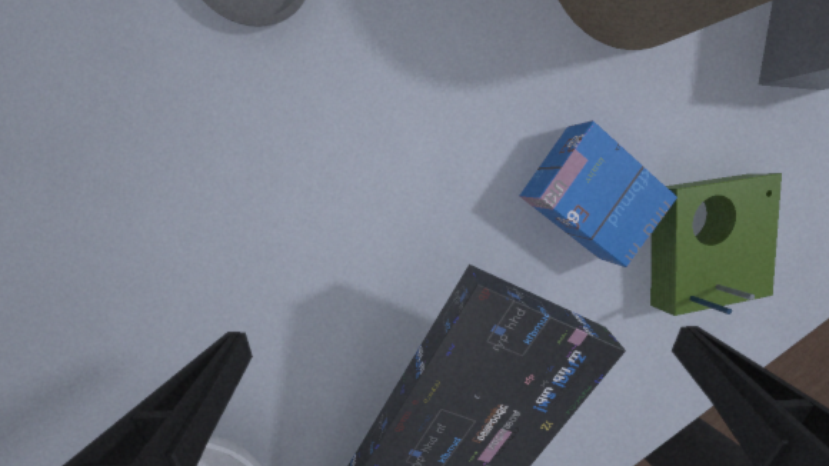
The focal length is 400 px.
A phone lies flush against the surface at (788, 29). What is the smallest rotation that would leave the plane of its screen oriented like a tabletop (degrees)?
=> 90°
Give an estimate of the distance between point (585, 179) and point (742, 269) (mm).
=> 151 millimetres
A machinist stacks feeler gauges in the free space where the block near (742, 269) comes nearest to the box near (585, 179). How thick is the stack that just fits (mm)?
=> 5 millimetres
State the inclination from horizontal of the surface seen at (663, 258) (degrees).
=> 90°
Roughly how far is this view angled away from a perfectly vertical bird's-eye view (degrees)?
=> 11°
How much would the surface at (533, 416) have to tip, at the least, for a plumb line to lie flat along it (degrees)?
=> 76°
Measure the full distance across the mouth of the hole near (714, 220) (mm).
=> 35 millimetres
